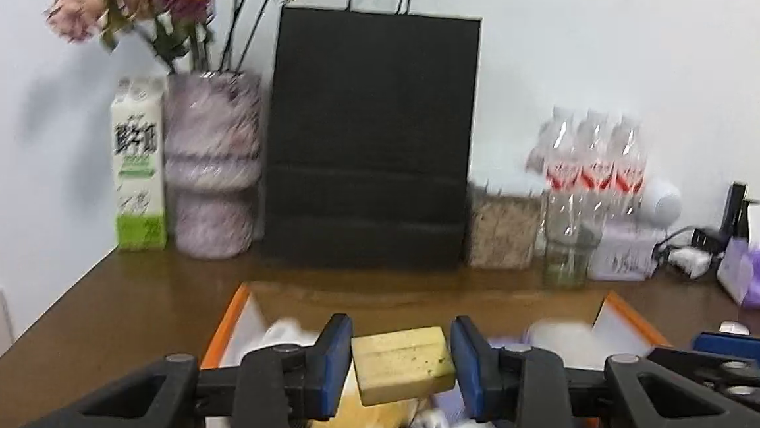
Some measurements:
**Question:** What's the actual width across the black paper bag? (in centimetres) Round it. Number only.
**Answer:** 25

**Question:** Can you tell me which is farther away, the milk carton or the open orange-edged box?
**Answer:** milk carton

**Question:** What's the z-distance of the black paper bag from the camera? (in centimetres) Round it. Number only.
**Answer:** 60

